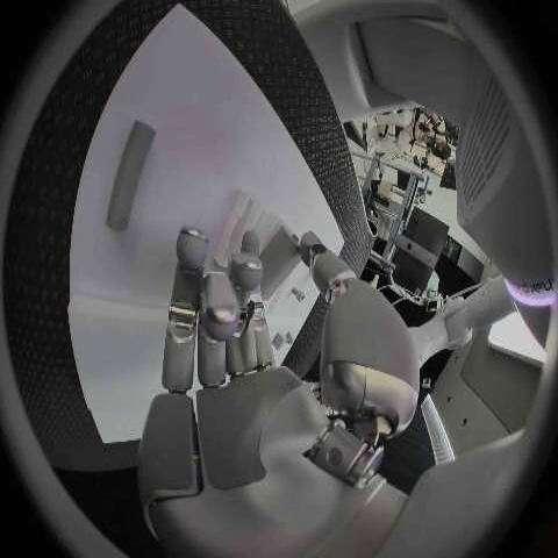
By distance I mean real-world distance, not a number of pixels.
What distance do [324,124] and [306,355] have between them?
0.54 m

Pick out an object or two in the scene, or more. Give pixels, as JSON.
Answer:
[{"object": "long grey bar", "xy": [130, 174]}]

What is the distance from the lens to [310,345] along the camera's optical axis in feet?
1.71

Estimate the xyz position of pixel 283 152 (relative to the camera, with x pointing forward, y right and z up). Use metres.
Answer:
(0.135, 0.008, 0.099)

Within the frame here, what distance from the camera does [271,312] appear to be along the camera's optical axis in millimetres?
235

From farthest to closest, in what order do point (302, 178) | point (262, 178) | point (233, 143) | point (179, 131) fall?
point (302, 178) > point (262, 178) > point (233, 143) > point (179, 131)

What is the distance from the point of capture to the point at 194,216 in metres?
0.11

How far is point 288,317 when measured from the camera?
0.927ft

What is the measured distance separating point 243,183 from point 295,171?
0.218 feet

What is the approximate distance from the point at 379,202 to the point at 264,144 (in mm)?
1345

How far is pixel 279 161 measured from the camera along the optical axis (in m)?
0.14

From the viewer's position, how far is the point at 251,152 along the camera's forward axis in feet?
0.38

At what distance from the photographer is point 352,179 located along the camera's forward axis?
0.842 ft

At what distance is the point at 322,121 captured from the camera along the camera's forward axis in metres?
0.15

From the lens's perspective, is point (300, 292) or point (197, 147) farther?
point (300, 292)

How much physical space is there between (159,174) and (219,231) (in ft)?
0.20

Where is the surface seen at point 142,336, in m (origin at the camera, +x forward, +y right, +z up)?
(0.103, -0.116, -0.041)

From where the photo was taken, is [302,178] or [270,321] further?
[270,321]
